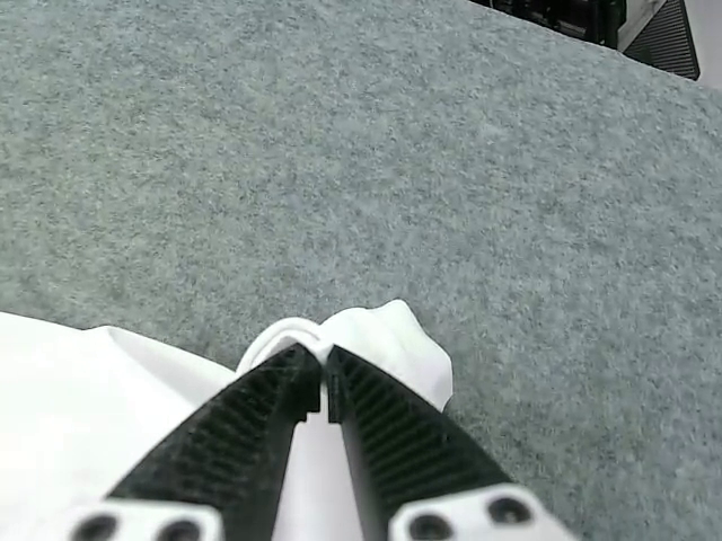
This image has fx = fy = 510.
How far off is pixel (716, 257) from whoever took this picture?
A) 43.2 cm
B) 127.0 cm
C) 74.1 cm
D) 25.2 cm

D

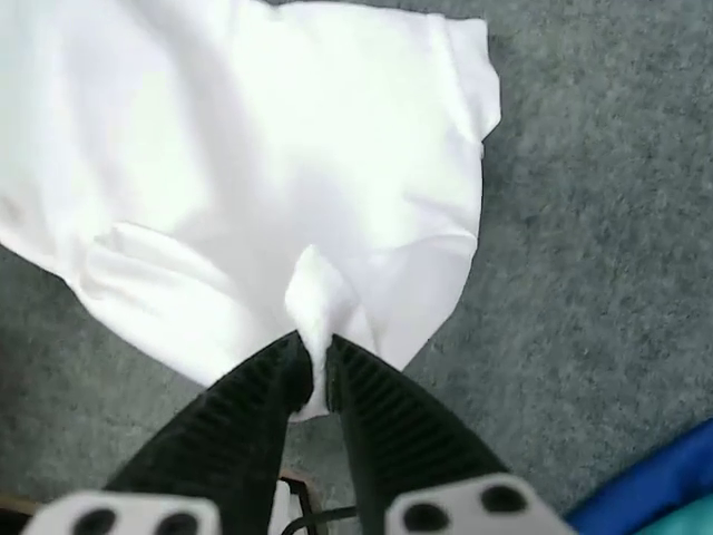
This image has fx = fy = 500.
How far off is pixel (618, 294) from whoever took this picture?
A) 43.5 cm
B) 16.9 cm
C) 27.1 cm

C

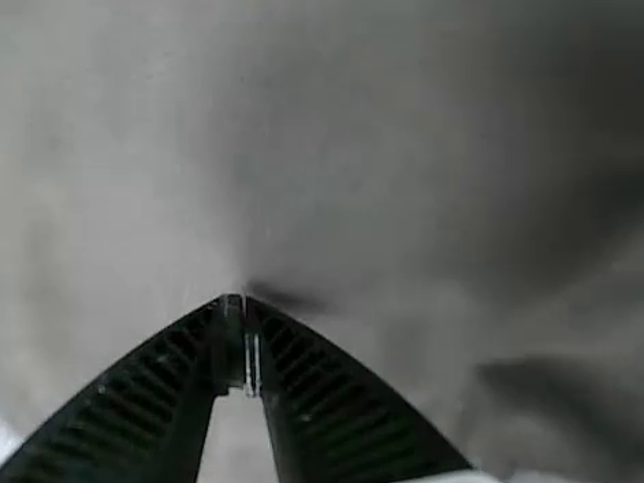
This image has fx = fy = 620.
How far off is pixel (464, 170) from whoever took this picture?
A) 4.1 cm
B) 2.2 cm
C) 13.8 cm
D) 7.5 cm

C

